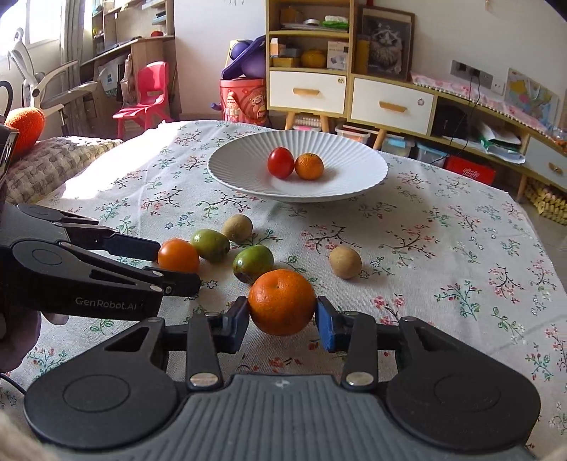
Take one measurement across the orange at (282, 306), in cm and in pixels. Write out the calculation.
Actual size ≈ 3.4 cm
Endpoints: (278, 269), (286, 335)
Size in the image = √((286 - 278)² + (335 - 269)²) = 66 px
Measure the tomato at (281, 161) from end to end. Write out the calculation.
Actual size ≈ 3.7 cm
Endpoints: (274, 176), (287, 149)
Size in the image = √((287 - 274)² + (176 - 149)²) = 30 px
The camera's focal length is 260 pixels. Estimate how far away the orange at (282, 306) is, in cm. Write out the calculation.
Distance from the camera = focal length · actual size / size in the image = 260 · 3.4 / 66 = 13.4 cm
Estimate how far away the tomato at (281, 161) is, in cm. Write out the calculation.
Distance from the camera = focal length · actual size / size in the image = 260 · 3.7 / 30 = 32.1 cm
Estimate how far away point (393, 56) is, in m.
0.98
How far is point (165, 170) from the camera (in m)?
0.35
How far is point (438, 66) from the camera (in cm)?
93.2
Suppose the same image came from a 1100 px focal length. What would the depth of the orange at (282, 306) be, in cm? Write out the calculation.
Distance from the camera = focal length · actual size / size in the image = 1100 · 3.4 / 66 = 56.7 cm
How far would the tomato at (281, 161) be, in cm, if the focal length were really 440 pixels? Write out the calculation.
Distance from the camera = focal length · actual size / size in the image = 440 · 3.7 / 30 = 54.3 cm
